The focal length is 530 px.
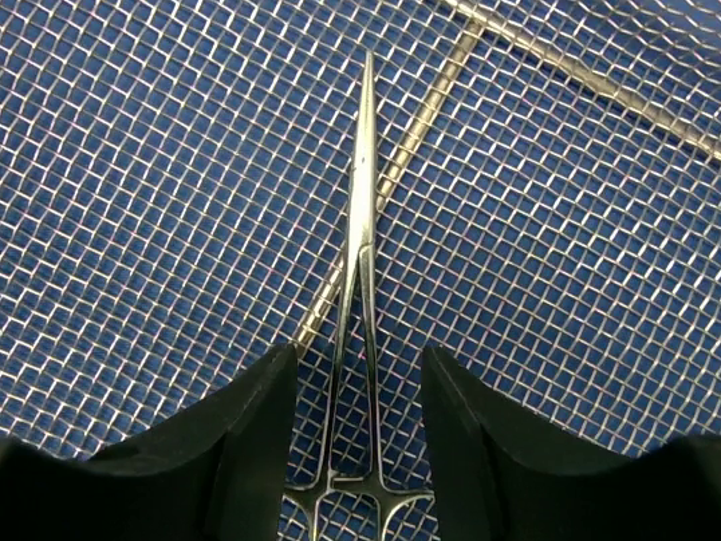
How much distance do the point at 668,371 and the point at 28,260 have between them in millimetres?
198

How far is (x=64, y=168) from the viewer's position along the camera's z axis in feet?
0.516

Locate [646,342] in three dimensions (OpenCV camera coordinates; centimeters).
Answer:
(8.9, 2.2, 16.2)

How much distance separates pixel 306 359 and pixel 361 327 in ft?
0.062

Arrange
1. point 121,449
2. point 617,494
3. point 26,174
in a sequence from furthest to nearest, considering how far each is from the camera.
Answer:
point 26,174 → point 121,449 → point 617,494

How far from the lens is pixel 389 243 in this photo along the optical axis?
6.29 inches

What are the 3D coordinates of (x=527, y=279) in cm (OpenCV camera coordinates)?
(5.1, 0.3, 16.1)

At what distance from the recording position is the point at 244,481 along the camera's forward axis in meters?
0.088

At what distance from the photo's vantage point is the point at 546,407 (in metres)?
0.161

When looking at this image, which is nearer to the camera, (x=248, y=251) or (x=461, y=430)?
(x=461, y=430)

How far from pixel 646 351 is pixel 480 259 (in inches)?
2.34

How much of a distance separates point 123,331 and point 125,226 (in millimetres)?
31

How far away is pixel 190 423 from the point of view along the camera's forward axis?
0.087 m

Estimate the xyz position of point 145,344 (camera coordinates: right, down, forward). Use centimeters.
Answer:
(-6.5, 2.2, 15.8)

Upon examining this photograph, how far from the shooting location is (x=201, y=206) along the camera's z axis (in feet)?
0.519

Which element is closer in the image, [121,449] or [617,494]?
[617,494]

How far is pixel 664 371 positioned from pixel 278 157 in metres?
0.135

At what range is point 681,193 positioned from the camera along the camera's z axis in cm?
16.3

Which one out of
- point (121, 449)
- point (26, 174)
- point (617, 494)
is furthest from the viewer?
point (26, 174)

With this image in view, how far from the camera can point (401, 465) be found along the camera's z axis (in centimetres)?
15.8

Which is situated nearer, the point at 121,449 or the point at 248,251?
the point at 121,449

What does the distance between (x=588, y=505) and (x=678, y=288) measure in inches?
5.64

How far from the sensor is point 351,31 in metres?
0.158
